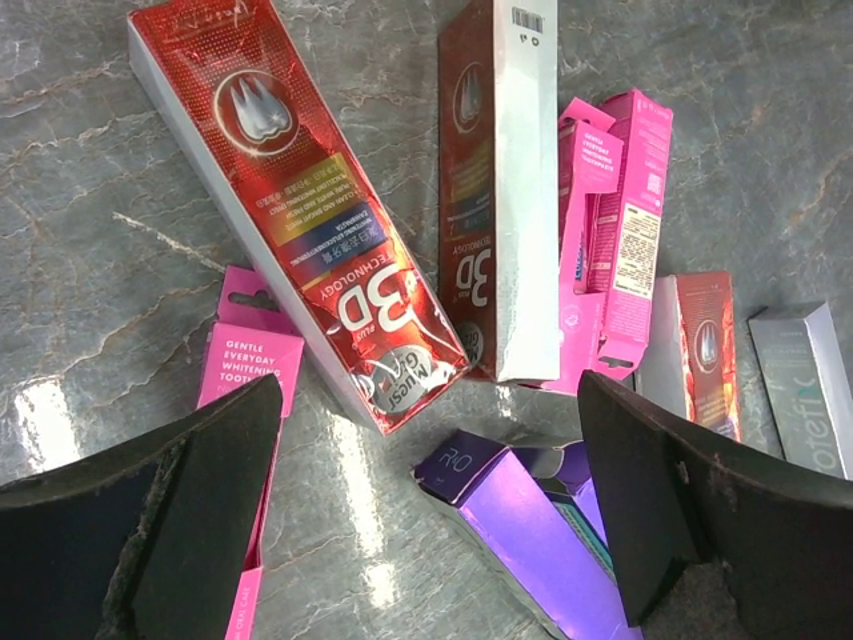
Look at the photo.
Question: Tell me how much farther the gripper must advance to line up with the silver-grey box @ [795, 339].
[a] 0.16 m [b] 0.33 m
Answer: [a]

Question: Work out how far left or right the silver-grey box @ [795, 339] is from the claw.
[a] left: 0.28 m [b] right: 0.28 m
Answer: [b]

